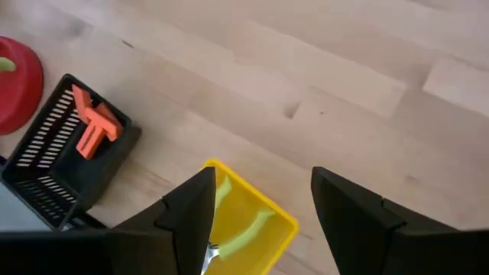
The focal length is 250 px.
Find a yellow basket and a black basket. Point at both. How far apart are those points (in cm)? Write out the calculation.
Yellow basket: at (254, 260), depth ≈ 28.5 cm
Black basket: at (58, 182), depth ≈ 34.0 cm
Difference in the image plane ≈ 27.9 cm
Depth difference = 34.0 - 28.5 = 5.5 cm
Total distance = √(difference in the image plane² + depth difference²) = √(27.9² + 5.5²) = 28.4 cm
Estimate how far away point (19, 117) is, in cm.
35.7
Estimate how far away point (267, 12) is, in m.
0.32
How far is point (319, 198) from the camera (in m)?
0.10
